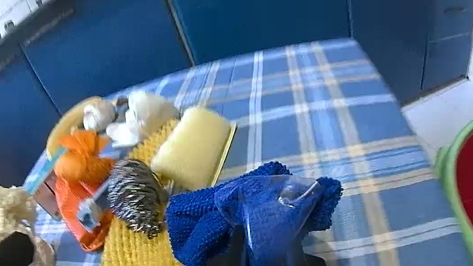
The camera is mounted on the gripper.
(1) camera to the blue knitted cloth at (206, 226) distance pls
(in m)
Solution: 0.123
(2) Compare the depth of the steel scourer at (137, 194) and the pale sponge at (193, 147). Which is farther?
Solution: pale sponge
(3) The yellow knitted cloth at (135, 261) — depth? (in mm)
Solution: 173
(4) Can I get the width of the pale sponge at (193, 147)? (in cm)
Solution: 5.3
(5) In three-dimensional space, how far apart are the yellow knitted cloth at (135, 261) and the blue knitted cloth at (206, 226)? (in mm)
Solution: 94
